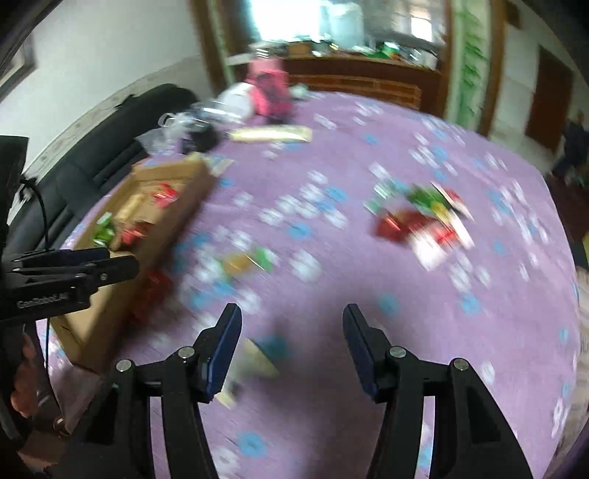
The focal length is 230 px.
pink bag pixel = (268, 92)
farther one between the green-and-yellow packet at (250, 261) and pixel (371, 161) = Pixel (371, 161).
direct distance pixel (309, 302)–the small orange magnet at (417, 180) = Can't see any small orange magnet.
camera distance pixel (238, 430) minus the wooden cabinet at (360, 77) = -0.661m.
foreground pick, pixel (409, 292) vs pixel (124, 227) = Pixel (409, 292).
